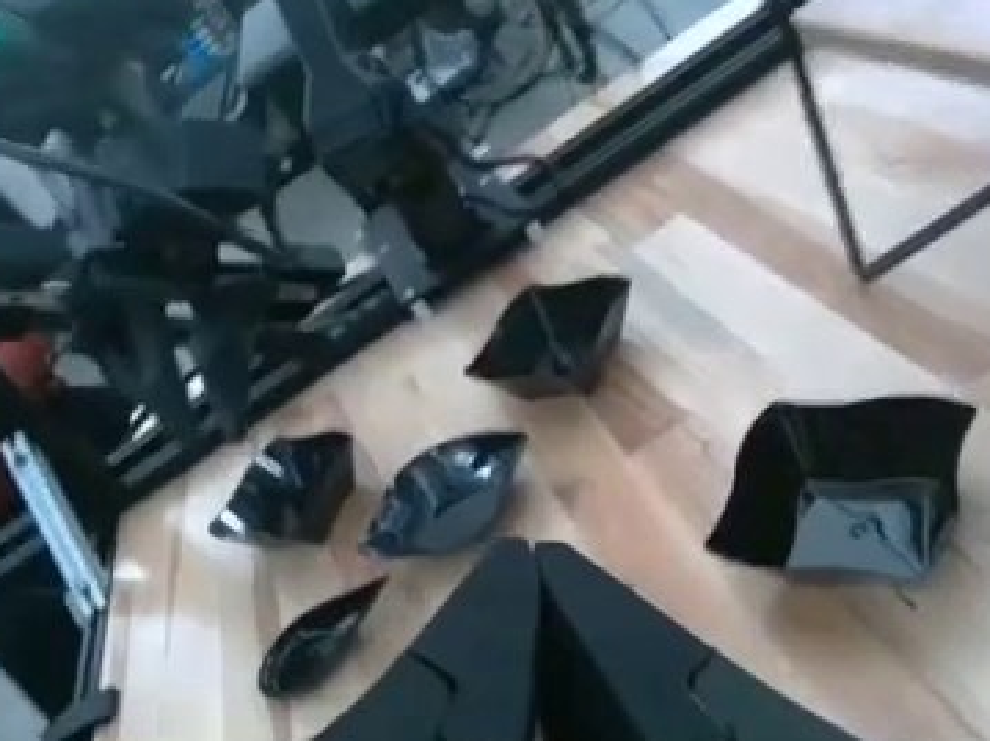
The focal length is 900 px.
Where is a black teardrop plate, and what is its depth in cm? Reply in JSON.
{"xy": [296, 486], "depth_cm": 56.9}
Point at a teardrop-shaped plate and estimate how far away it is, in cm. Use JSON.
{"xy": [315, 643], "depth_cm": 49.1}
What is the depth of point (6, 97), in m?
0.395
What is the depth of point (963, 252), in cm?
46.8
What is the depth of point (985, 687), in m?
0.306
